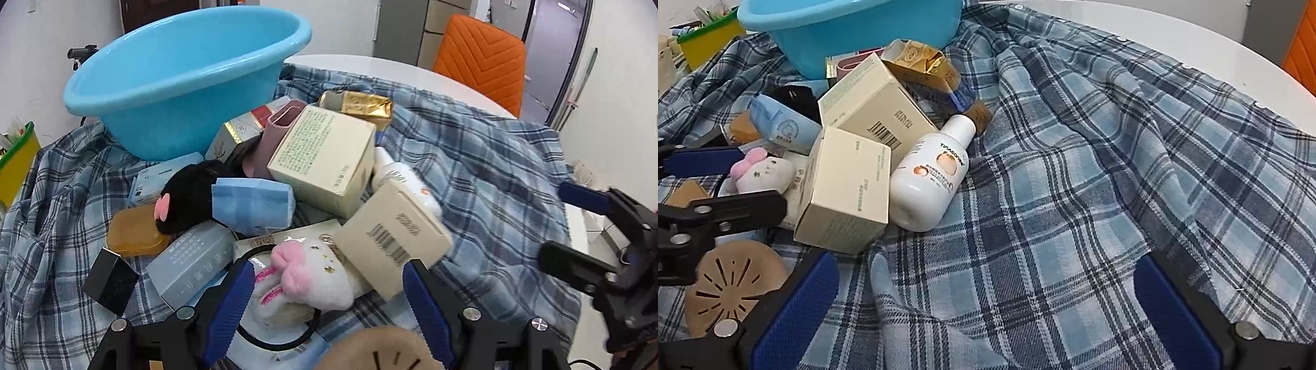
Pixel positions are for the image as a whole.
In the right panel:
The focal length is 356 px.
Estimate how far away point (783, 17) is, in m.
0.25
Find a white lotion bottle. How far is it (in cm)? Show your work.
Pixel: (934, 169)
Opposite edges: (905, 156), (959, 186)
Span in the image = √((959 − 905)² + (186 − 156)²) = 62 px
Actual span ≈ 3.7 cm
Distance = focal length × actual span / span in the image = 356 × 3.7 / 62 = 21.2 cm
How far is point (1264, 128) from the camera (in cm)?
25.9
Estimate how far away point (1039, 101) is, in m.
0.29
